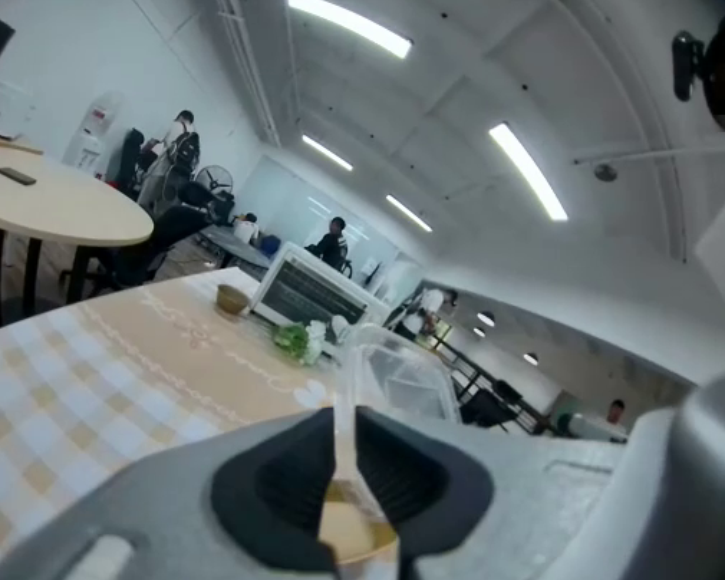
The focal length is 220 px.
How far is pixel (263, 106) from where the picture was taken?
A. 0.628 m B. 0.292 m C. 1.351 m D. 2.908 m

D

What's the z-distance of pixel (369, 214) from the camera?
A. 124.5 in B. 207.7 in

B

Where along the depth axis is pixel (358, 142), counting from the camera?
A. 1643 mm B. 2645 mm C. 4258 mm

C

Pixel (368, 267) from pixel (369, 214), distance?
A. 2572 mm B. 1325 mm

B

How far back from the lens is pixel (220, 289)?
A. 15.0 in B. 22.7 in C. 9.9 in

B

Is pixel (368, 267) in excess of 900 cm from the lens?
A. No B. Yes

A

